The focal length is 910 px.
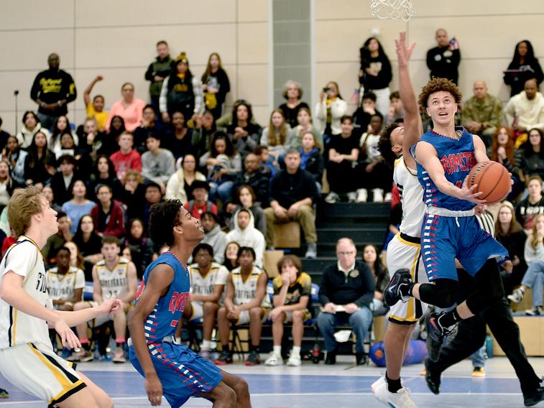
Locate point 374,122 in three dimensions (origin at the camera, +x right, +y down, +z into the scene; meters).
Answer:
(1.57, -1.25, 13.97)

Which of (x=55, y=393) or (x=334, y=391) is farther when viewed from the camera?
(x=334, y=391)

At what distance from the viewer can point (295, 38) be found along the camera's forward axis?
16.8m

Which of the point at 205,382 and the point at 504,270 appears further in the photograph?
the point at 504,270

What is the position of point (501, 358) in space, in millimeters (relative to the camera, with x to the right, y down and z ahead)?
(2898, 1943, 11503)

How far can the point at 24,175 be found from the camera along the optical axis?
15033mm

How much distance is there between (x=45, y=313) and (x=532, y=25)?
536 inches

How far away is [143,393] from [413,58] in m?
10.3

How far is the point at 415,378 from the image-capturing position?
30.7 feet

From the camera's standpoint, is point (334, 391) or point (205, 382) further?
point (334, 391)

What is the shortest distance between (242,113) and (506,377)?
7.13 m

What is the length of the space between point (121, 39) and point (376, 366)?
32.8 ft

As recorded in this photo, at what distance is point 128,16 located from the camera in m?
18.0

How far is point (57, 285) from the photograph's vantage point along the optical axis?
11645 mm

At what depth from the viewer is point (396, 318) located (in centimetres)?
640

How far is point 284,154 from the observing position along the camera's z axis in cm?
1409

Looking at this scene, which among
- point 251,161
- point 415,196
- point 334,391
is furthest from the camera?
point 251,161

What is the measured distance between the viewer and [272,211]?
13204mm

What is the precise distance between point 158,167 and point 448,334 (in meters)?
8.37

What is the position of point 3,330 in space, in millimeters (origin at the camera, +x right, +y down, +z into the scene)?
(-1424, 668, 4862)

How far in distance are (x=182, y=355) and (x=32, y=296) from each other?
88cm

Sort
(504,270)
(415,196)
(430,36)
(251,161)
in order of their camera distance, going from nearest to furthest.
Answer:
(415,196) → (504,270) → (251,161) → (430,36)

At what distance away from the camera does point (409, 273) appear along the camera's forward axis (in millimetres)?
6245
